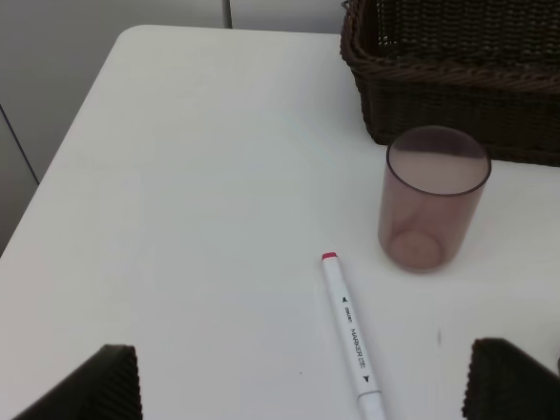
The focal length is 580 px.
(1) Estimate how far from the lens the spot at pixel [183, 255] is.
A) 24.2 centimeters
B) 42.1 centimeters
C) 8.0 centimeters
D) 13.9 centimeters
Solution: B
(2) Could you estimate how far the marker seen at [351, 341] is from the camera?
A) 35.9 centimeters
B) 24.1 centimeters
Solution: A
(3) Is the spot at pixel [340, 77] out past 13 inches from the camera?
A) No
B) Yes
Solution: B
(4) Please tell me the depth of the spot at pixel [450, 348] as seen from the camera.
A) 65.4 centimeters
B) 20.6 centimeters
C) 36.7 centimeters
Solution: C
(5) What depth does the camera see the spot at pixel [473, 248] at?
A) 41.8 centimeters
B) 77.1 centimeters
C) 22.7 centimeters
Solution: A
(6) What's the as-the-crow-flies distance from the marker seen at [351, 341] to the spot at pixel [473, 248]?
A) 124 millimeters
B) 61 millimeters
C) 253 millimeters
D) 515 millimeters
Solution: A
